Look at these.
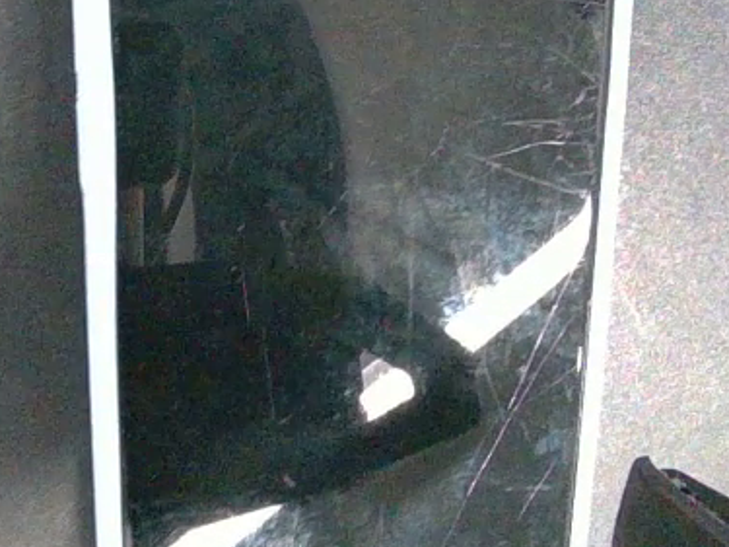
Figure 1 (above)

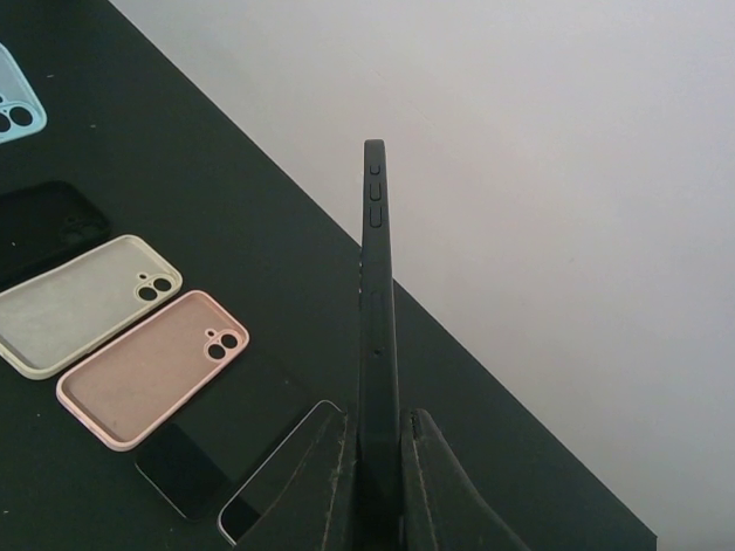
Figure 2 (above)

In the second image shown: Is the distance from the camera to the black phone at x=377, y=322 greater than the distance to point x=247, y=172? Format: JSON {"result": false}
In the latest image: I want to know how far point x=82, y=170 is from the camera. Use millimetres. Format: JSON {"result_mm": 464}
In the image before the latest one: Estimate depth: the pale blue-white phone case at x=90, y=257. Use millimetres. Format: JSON {"result_mm": 90}
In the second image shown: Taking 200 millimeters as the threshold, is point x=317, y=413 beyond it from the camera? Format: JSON {"result": true}
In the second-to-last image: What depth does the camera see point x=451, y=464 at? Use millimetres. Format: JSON {"result_mm": 116}
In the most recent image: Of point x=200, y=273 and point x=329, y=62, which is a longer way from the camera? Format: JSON {"result": "point x=329, y=62"}
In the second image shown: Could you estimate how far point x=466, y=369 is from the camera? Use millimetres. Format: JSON {"result_mm": 582}
